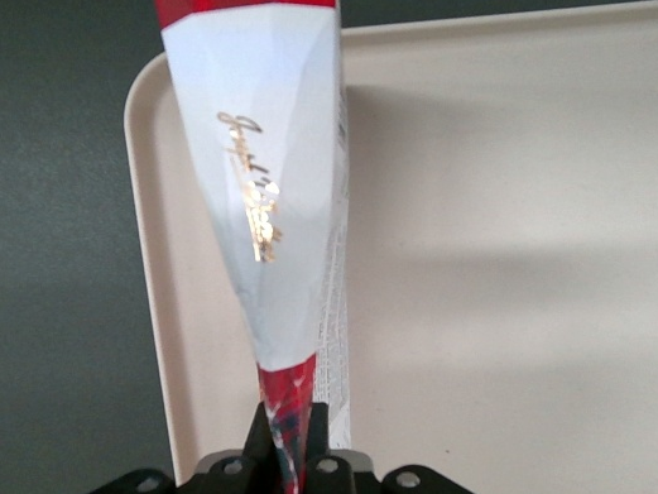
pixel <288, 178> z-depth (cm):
9.8
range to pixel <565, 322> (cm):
24.6
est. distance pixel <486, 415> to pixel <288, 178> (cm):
20.1
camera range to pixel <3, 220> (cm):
23.2
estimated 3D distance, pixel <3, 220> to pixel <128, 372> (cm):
9.4
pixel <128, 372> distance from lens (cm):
23.9
